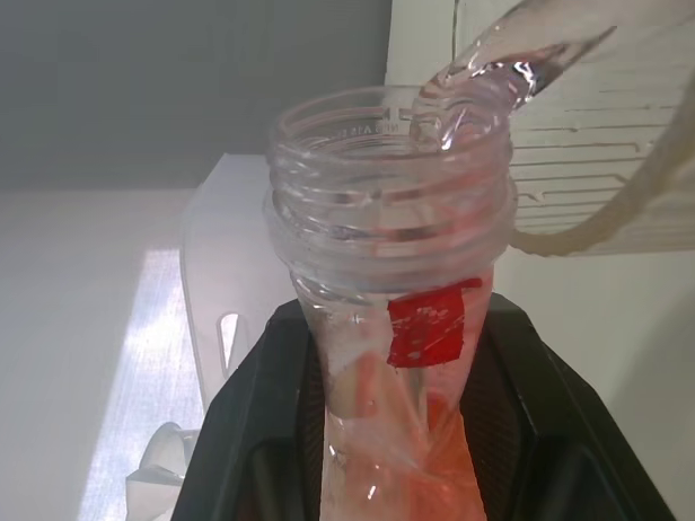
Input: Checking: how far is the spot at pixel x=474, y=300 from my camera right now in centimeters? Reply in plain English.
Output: It's 6.3 centimeters away.
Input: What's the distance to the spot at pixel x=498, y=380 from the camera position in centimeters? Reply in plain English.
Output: 6.3 centimeters or so.
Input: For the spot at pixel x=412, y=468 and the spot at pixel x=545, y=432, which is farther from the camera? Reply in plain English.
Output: The spot at pixel x=412, y=468 is farther.
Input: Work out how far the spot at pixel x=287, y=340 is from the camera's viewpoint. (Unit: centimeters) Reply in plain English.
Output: It's about 6.9 centimeters away.
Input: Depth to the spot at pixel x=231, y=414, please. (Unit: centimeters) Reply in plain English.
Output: The depth is 6.0 centimeters.
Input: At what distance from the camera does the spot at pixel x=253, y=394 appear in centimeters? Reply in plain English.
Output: It's about 6.2 centimeters away.
